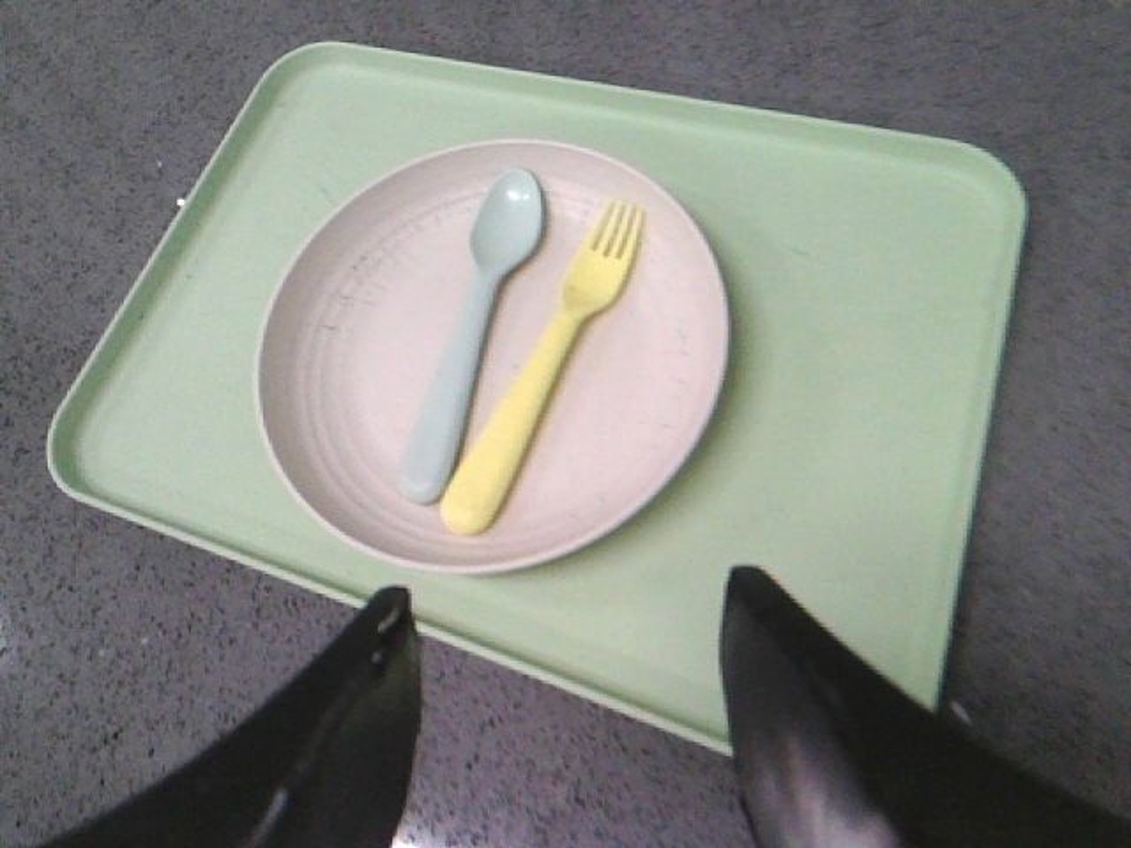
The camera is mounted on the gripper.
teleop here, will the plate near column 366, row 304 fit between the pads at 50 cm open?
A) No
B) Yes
B) Yes
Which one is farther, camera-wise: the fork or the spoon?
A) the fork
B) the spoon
B) the spoon
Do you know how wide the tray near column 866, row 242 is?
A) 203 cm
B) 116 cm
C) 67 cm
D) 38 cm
D) 38 cm
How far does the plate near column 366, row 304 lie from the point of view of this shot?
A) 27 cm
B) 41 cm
B) 41 cm
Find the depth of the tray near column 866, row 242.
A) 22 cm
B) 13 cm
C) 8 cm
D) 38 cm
D) 38 cm
